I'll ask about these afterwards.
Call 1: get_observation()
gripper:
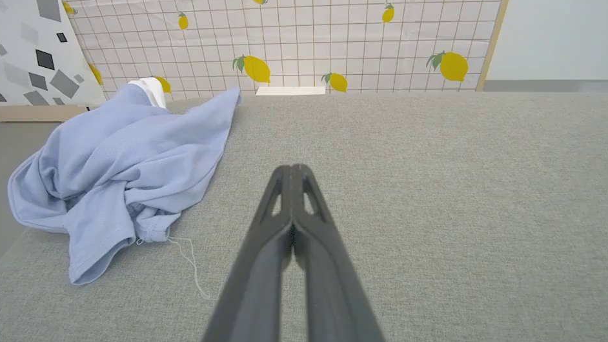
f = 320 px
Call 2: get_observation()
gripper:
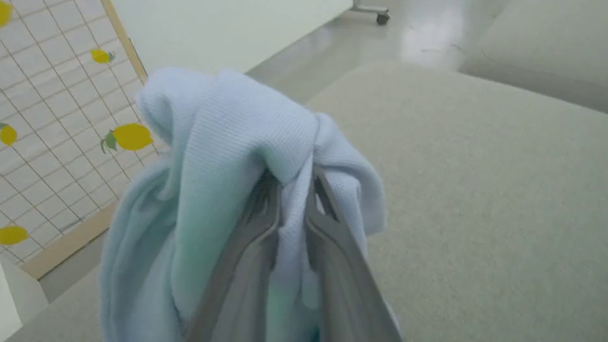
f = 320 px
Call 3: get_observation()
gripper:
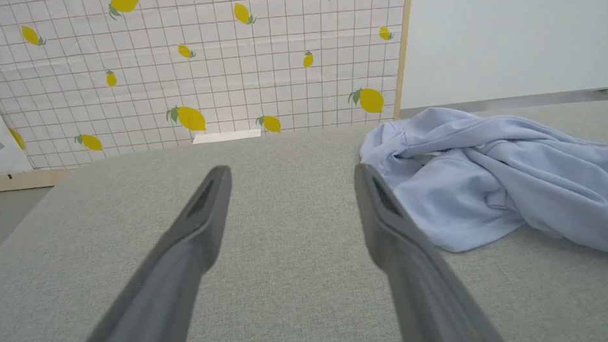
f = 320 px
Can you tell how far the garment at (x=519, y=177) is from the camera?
28.9 cm
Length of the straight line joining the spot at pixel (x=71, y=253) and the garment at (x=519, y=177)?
44.4 cm
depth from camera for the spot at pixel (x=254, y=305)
25.9 cm
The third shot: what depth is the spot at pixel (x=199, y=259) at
7.8 cm
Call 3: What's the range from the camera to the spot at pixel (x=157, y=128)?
97.4 cm
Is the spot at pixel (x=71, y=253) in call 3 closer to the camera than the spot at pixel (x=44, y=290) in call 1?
no
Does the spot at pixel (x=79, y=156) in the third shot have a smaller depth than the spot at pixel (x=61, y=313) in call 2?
no
